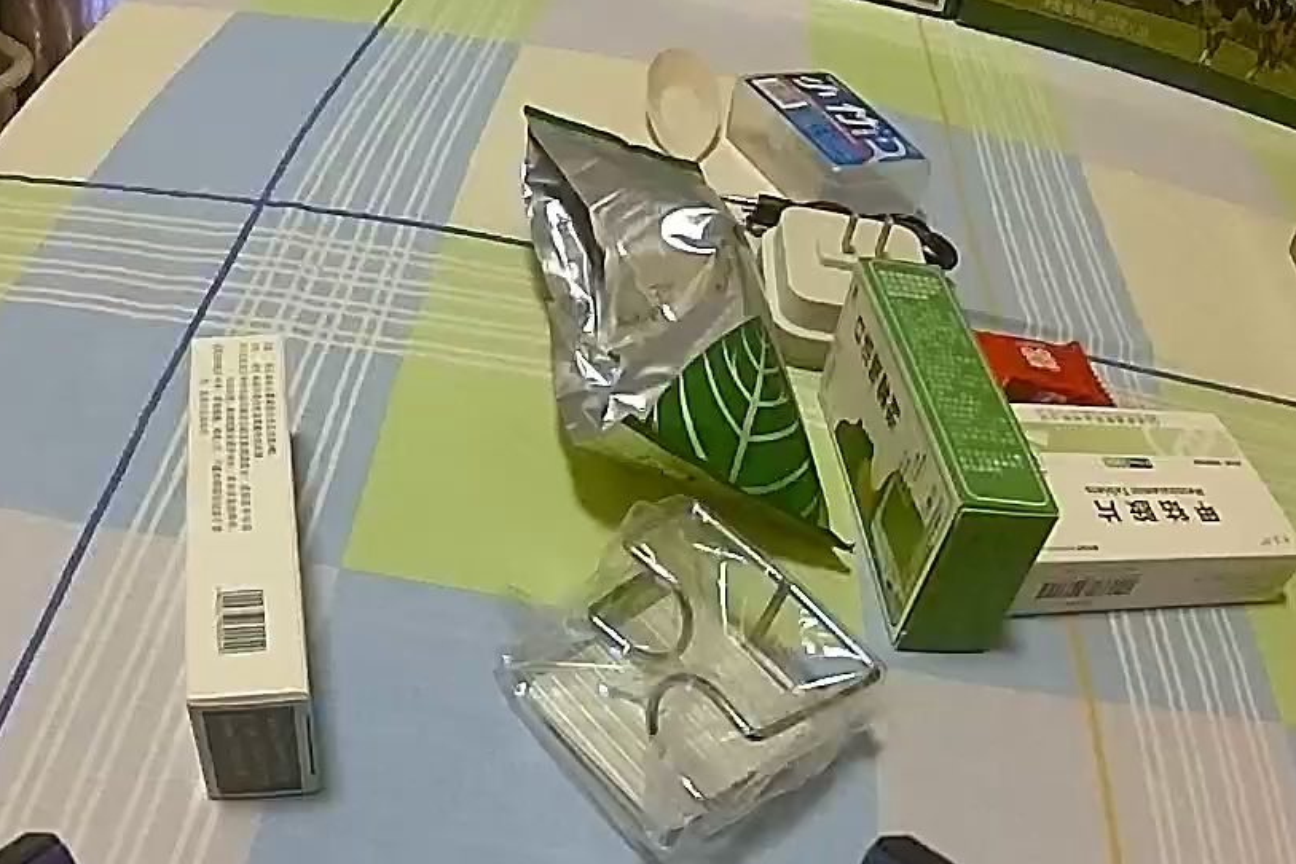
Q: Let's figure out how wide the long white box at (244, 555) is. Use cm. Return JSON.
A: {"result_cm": 2.6}
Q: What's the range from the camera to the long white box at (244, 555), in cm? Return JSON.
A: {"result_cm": 27.8}
